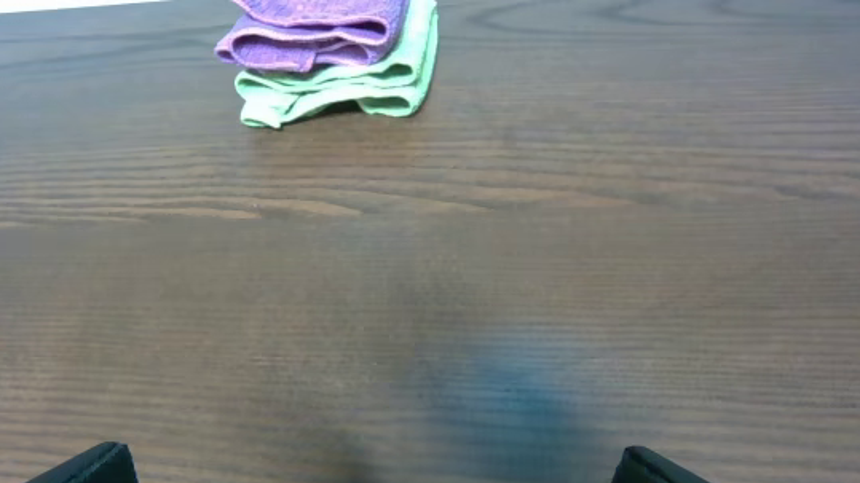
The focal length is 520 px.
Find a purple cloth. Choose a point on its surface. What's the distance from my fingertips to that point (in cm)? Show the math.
Where the fingertips would meet: at (361, 471), depth ≈ 9.5 cm
Purple cloth: at (294, 34), depth ≈ 34.5 cm
Ahead = object depth − fingertip depth = 34.5 − 9.5 = 25.0 cm
Right of the fingertips ≈ -4.8 cm
Down from the fingertips ≈ -20.4 cm
Distance = √(ahead² + right² + down²) = √(25.0² + (-4.8)² + (-20.4)²) = 32.6 cm
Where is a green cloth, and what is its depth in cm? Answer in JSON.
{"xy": [287, 96], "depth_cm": 36.9}
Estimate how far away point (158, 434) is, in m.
0.232
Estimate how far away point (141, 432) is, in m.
0.233
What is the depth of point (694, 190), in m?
0.300
